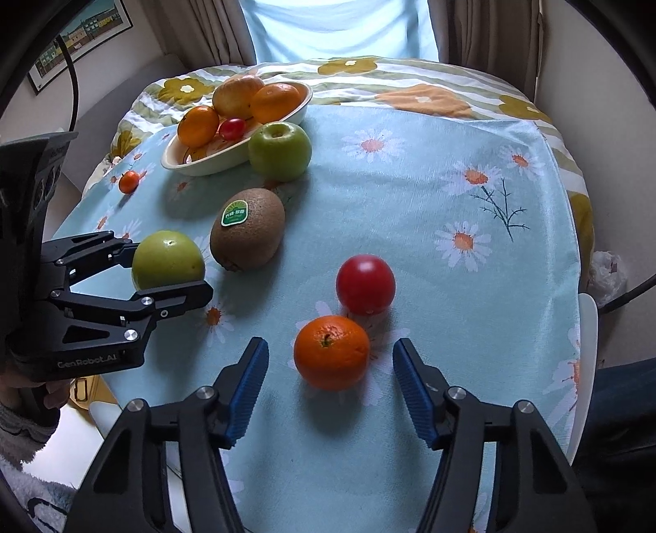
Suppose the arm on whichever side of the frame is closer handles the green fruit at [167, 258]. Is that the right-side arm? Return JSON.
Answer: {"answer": "no"}
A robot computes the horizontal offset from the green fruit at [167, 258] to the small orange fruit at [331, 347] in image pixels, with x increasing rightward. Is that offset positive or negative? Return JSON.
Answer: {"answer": "positive"}
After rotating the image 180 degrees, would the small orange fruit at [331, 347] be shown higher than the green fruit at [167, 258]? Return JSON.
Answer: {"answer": "yes"}
